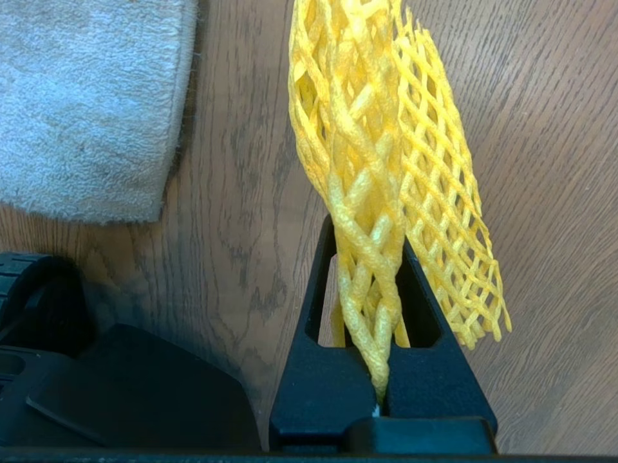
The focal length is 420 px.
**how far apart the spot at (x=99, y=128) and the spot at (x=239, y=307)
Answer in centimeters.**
About 24.8 cm, straight-line.

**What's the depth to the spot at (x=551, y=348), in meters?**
Maybe 0.494 m.

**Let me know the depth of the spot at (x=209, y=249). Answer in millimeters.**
I'd say 473 mm.

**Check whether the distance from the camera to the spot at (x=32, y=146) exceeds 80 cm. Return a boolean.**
False

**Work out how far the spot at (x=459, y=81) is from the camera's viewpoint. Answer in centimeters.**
Its depth is about 36.4 cm.

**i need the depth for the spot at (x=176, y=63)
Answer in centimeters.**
Close to 36.5 cm.

